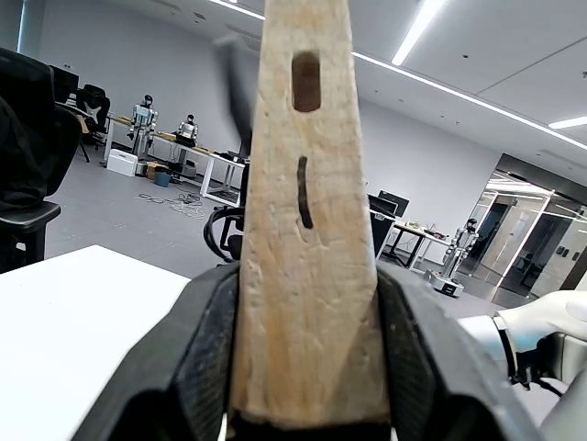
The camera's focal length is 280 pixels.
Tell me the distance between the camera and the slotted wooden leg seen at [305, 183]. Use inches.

3 inches

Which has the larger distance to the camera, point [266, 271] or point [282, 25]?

point [282, 25]

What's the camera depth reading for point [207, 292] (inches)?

3 inches

